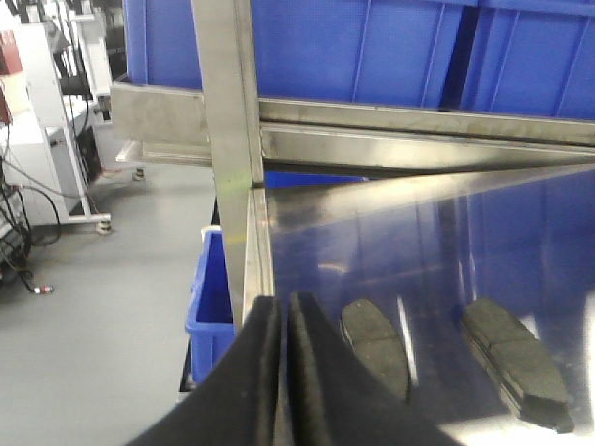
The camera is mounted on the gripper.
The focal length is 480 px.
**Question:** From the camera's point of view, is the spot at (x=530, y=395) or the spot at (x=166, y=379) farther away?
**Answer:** The spot at (x=166, y=379).

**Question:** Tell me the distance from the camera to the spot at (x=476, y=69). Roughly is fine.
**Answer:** 0.68 m.

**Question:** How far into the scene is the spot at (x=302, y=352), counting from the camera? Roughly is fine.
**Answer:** 0.09 m.

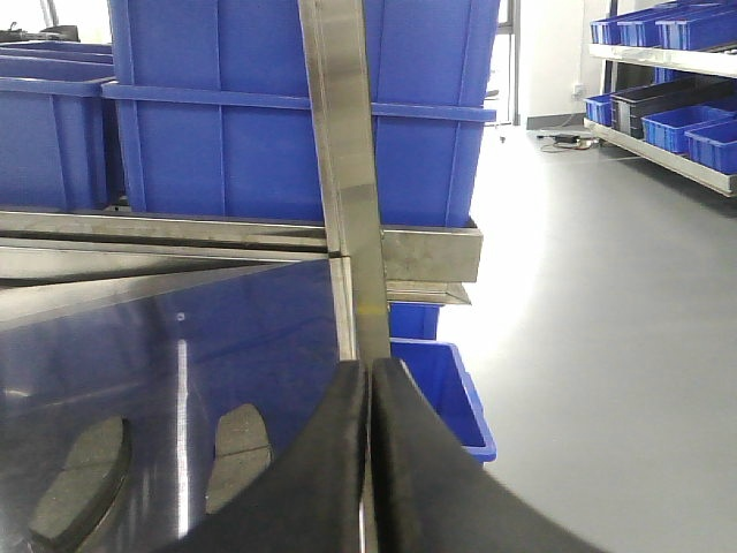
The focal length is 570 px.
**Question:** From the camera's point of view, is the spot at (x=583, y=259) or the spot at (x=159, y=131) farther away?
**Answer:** The spot at (x=583, y=259).

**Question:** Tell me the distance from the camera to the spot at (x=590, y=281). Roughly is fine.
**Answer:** 2.70 m.

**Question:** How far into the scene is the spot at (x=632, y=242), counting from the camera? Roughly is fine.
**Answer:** 3.10 m.

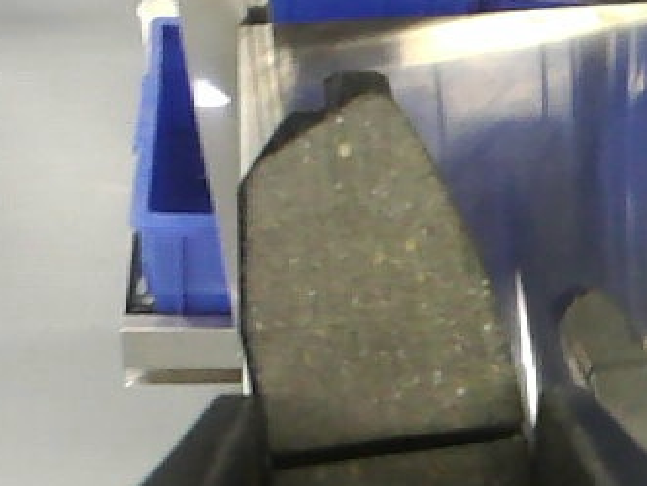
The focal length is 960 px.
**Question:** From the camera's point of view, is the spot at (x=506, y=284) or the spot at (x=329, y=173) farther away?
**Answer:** The spot at (x=506, y=284).

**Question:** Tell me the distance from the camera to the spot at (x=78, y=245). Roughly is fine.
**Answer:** 1.59 m.

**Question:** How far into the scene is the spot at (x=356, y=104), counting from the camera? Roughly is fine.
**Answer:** 0.14 m.

